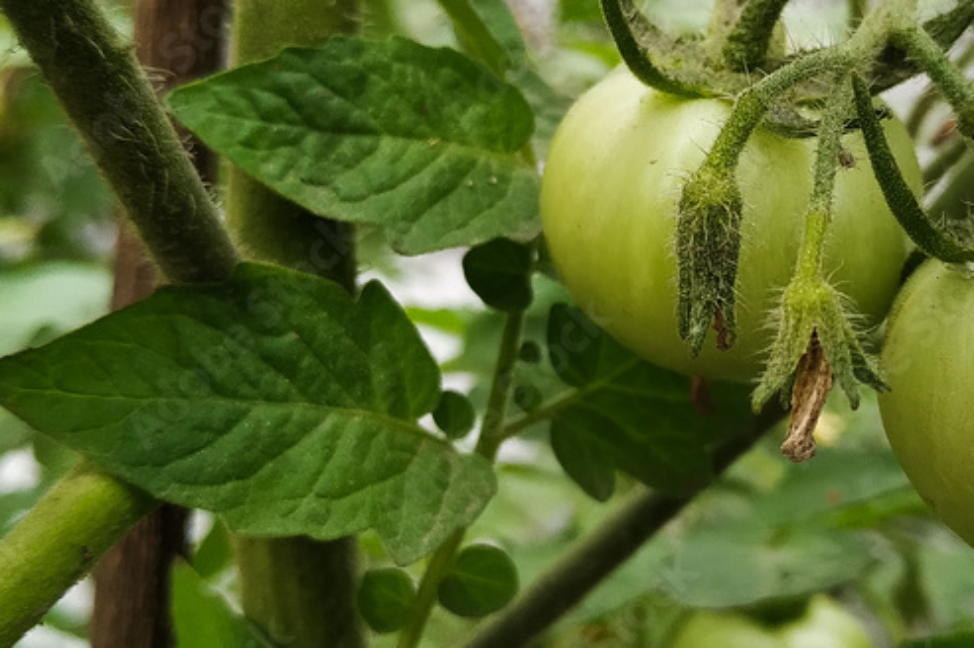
Q: Find out if the green leaf near (x=261, y=409) is farther than 35 centimetres from the camera
(Y/N)
A: N
Q: How far does the unripe tomato near (x=641, y=220) lie from the point of view of this shot, in cm? Just the number.
A: 19.9
Q: What's the depth to the spot at pixel (x=688, y=119), in cm? Just the number.
A: 20.0
Q: how far between the green leaf near (x=261, y=409) and the unripe tomato near (x=641, y=220)
Answer in cm. Just the number.
A: 5.4
Q: Between the spot at pixel (x=615, y=164) and the spot at pixel (x=273, y=394), what's the distance, in cm? Just the number.
A: 5.3
Q: What distance is the spot at pixel (x=615, y=164) from the camera at, in cm? Just the number.
A: 20.2
